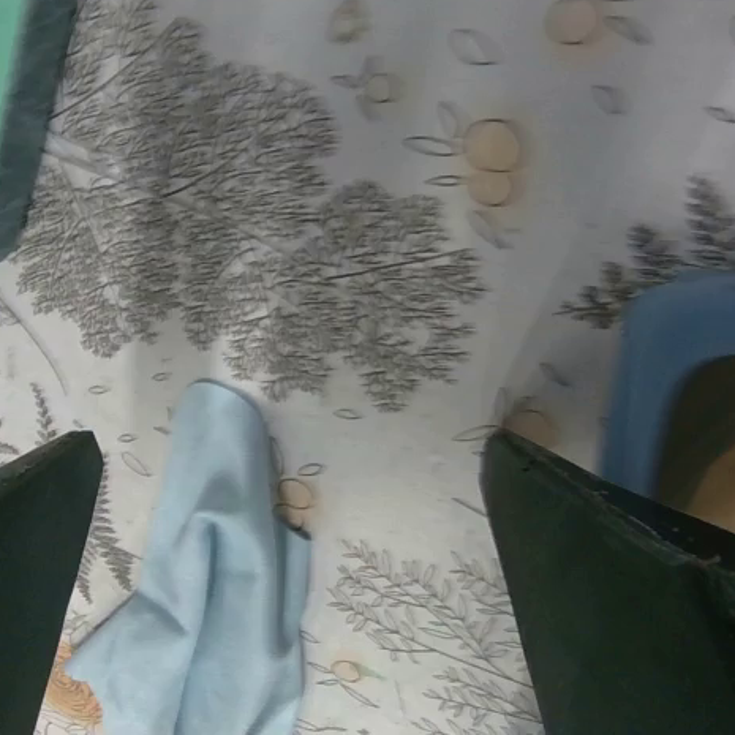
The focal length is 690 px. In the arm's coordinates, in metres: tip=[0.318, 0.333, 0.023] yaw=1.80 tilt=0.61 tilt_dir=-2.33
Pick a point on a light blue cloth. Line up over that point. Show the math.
Light blue cloth: at (190, 664)
Where the gripper would land: (316, 413)
Error right in the image ≈ -0.033 m
Error up in the image ≈ -0.079 m
Image right, in the arm's axes = (cos(yaw), sin(yaw)) = (cos(1.80), sin(1.80)) = (-0.227, 0.974)
Image up, in the arm's axes = (-sin(yaw), cos(yaw)) = (-0.974, -0.227)
Move = error right × image right + error up × image up = -0.033 × (-0.227, 0.974) + (-0.079) × (-0.974, -0.227) = (0.084, -0.014) m
Goal = tip + move = (0.318, 0.333) + (0.084, -0.014) = (0.402, 0.319) m
Length of the move = √(0.084² + (-0.014)²) = 0.085 m
Lined up before moving (within 0.02 m)? 0.085 ≥ 0.02, so no
